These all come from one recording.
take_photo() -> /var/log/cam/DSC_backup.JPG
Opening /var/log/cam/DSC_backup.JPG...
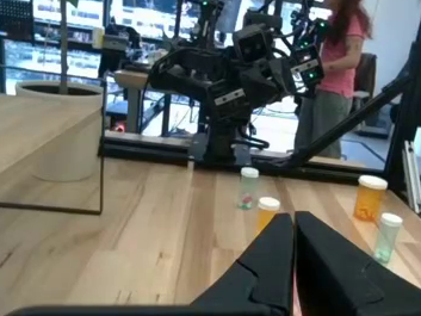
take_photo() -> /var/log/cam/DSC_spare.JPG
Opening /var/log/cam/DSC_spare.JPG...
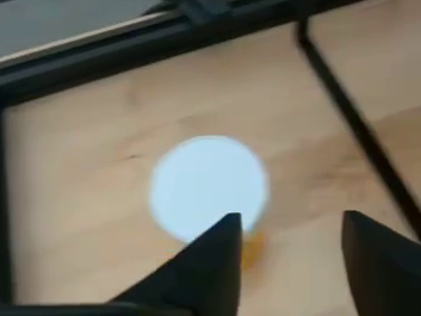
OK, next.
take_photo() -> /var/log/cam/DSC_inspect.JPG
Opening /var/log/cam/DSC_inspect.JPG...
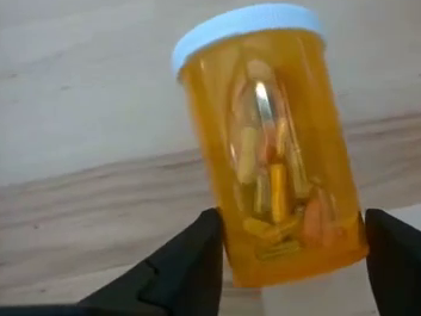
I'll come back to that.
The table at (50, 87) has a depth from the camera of 15.2 centimeters.
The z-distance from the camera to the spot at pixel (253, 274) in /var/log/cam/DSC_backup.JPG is 6.8 centimeters.
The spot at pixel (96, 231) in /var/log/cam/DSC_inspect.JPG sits 13.8 centimeters from the camera.
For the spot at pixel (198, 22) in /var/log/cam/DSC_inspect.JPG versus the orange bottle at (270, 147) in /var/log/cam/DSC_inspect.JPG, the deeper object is the spot at pixel (198, 22) in /var/log/cam/DSC_inspect.JPG.
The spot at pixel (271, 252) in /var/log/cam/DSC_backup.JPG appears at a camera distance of 7.8 centimeters.
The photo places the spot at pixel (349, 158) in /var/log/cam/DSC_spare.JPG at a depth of 21.6 centimeters.
